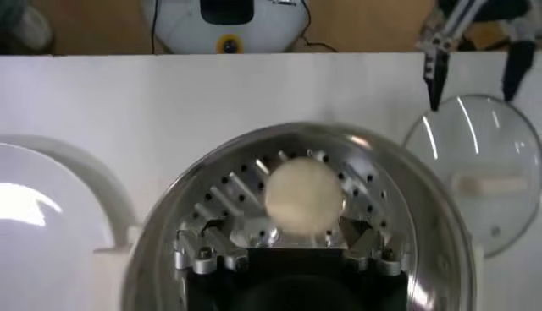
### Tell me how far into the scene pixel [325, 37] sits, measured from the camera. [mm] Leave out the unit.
1165

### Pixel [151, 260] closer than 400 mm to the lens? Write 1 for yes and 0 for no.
1

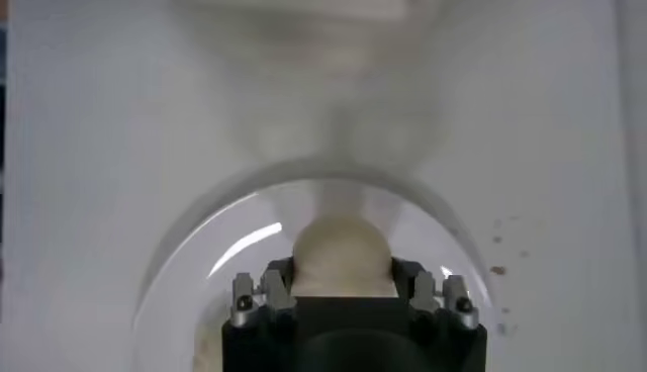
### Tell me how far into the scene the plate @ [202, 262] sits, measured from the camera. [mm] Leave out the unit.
302

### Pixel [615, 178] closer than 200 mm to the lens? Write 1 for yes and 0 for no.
0

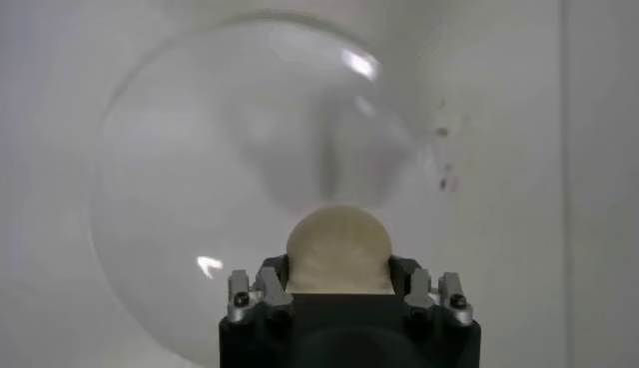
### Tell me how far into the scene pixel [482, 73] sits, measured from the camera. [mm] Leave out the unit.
348

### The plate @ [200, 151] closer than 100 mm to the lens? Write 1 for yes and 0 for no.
0

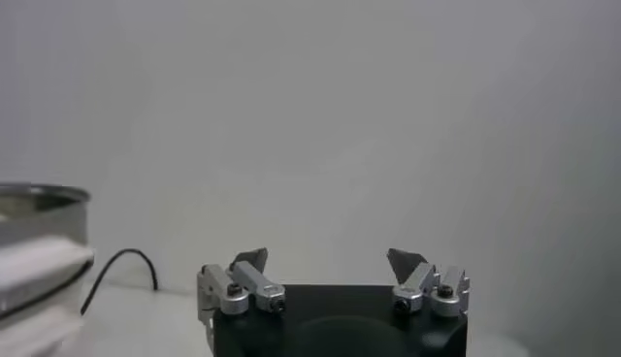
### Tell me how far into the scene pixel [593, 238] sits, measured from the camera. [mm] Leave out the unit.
461

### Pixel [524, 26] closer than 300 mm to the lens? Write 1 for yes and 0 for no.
0

